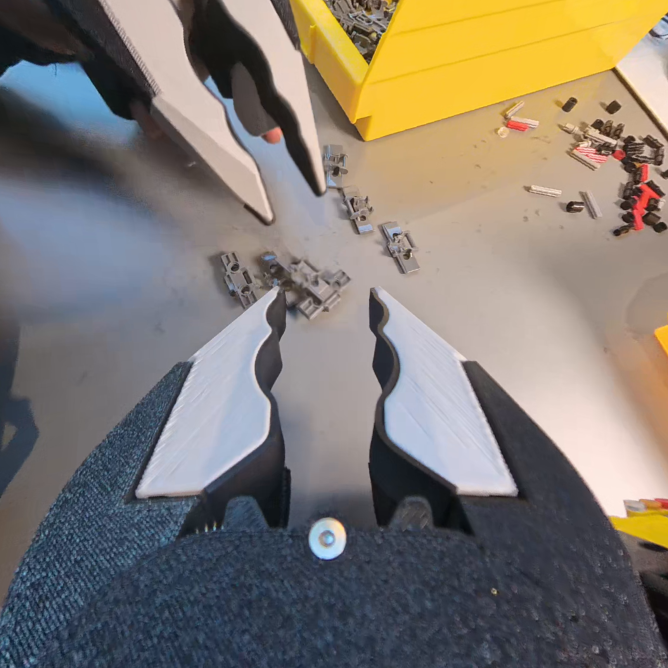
Operator: Please verify whether the lens is less than 300 millimeters from the yellow bin near (471, 38). Answer yes or no.
Robot: yes
Operator: Please verify whether the lens is less than 40 millimeters from point (402, 430). Answer yes or no.
Robot: no
Operator: Please verify whether the lens is less than 110 millimeters from point (208, 257). Answer yes or no.
Robot: no
Operator: Please verify whether the lens is less than 70 millimeters from point (59, 395). Answer yes or no.
Robot: no
Operator: Please verify whether the lens is less than 400 millimeters from point (541, 7). Answer yes or no.
Robot: yes
Operator: Please verify whether the lens is less than 300 millimeters from point (309, 288). Answer yes or no.
Robot: yes
